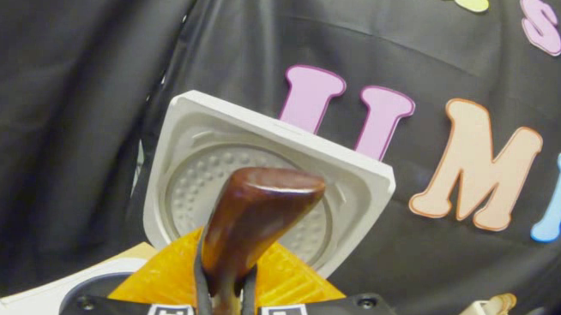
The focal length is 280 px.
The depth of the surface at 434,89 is 0.534 m.
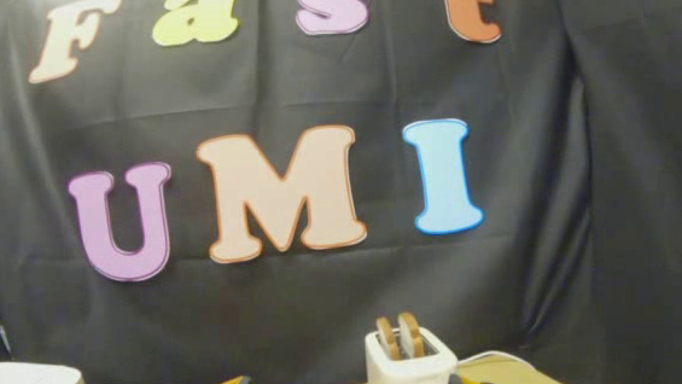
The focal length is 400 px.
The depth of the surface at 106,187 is 0.741 m.
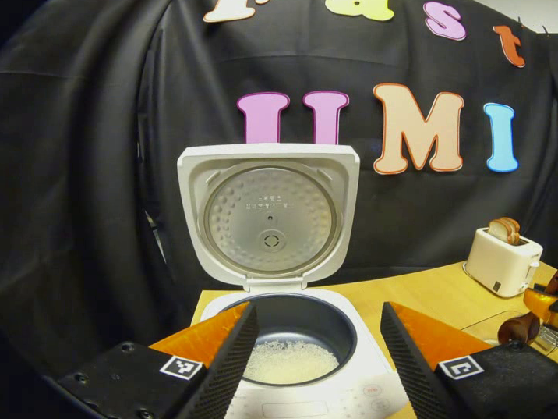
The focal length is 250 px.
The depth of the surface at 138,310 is 0.556 m.
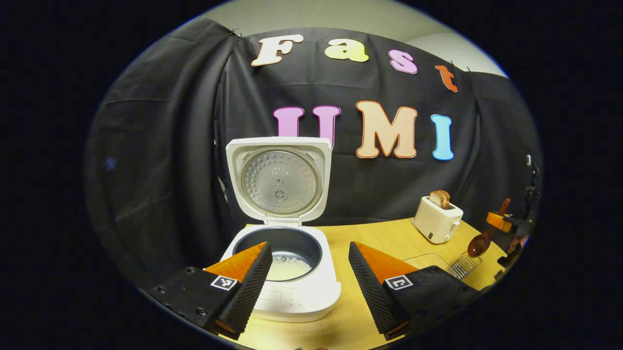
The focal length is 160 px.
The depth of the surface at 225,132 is 0.575 m.
